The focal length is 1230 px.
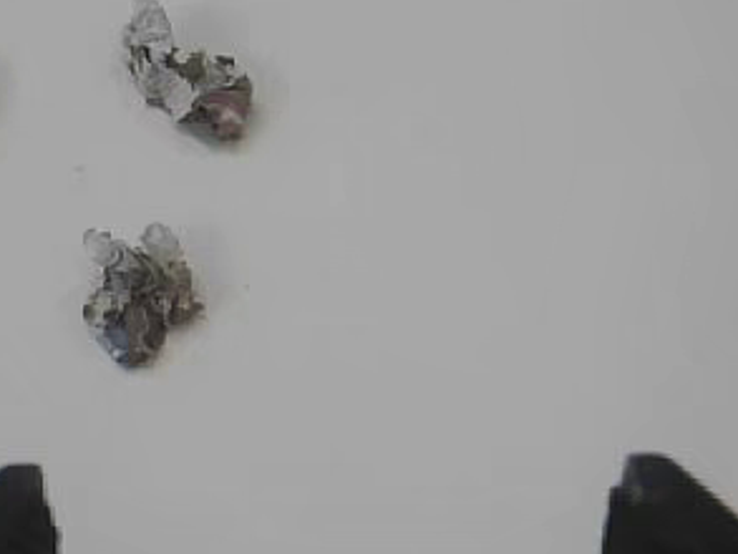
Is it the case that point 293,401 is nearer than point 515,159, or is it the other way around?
point 293,401

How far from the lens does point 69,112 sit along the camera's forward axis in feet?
1.485

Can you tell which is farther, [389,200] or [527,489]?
[389,200]

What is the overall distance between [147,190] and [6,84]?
0.252 ft

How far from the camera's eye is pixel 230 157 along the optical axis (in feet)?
1.447

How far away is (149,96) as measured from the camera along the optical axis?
452 millimetres

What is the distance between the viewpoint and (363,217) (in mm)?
426

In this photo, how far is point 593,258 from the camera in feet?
1.374

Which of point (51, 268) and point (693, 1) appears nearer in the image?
point (51, 268)

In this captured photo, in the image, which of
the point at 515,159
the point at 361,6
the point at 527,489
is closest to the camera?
the point at 527,489

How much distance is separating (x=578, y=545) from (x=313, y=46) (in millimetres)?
218

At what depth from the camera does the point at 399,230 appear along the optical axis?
42.4 centimetres

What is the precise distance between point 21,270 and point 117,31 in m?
0.116

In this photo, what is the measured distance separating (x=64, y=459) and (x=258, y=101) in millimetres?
156

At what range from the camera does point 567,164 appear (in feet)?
1.450

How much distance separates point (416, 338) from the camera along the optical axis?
1.309ft

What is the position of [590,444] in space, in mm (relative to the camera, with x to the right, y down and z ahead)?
(67, 51, 379)

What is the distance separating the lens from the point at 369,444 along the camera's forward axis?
377 mm

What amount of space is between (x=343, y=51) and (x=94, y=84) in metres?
0.096

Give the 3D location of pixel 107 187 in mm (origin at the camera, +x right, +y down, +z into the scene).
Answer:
(-92, -32, 432)

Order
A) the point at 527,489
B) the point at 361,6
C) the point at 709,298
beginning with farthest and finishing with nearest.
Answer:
the point at 361,6 > the point at 709,298 > the point at 527,489

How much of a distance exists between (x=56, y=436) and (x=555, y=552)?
15.2cm

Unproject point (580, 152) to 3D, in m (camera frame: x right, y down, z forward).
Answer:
(0.076, -0.045, 0.446)
